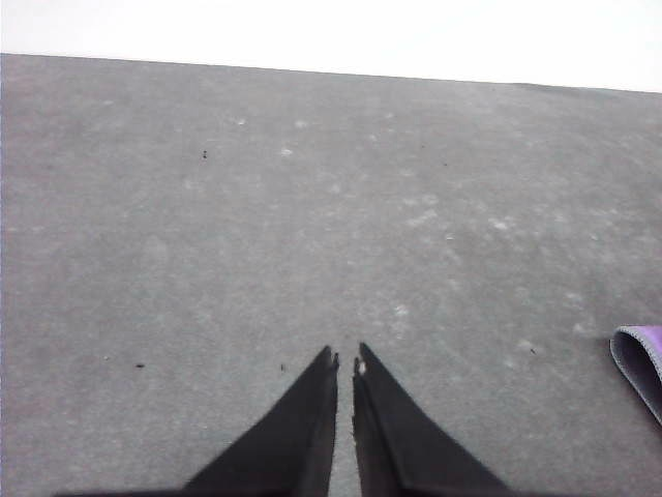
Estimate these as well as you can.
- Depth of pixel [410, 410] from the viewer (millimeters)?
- 91 mm.
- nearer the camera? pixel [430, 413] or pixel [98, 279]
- Pixel [430, 413].
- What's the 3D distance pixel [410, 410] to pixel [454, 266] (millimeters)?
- 263 mm.
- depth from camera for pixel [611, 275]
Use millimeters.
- 355 mm.
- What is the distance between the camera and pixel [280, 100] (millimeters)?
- 586 mm.
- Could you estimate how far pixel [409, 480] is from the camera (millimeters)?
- 70 mm.
